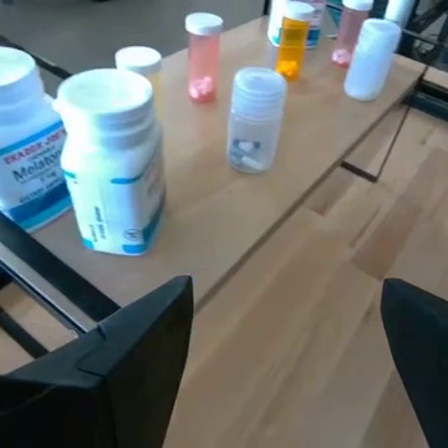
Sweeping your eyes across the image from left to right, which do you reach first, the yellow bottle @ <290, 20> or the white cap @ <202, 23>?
the white cap
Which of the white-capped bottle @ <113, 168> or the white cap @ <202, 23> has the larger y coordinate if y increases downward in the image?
the white-capped bottle
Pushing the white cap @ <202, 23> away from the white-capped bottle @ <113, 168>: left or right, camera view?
right
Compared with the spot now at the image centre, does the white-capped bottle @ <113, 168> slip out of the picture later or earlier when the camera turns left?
later
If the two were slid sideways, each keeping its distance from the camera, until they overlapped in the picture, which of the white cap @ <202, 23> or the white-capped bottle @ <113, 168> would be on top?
the white-capped bottle
